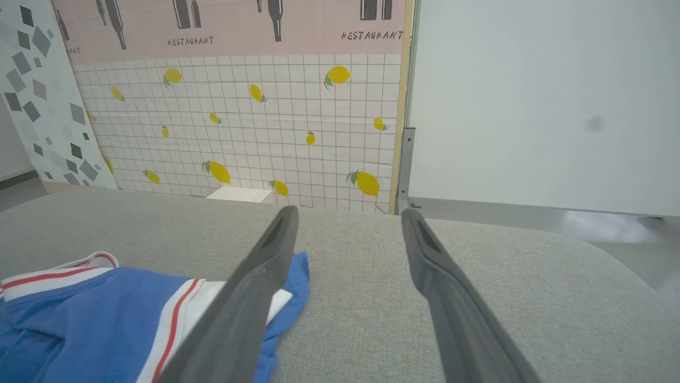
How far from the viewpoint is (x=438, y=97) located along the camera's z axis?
941 millimetres

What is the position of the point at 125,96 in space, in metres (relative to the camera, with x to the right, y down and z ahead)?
(-0.829, -0.363, 0.989)

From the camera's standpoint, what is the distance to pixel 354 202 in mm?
981

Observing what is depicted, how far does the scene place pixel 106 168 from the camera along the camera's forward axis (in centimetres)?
117.6

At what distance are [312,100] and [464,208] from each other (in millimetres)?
753

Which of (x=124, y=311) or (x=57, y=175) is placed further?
(x=57, y=175)

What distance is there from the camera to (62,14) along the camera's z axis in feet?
2.936

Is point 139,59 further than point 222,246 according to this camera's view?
Yes

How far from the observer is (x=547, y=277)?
0.953 feet

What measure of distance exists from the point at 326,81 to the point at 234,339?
85.1 centimetres

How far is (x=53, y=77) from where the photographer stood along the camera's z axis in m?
1.017

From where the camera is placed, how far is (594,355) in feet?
0.665

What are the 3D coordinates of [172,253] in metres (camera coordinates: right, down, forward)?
(-0.213, 0.081, 0.331)

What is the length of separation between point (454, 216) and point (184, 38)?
3.950ft

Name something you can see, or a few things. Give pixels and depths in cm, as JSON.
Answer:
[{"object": "tiled panel", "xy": [239, 133], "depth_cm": 96.2}]

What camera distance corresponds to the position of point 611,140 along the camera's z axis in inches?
34.86

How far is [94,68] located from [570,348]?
1.486 meters
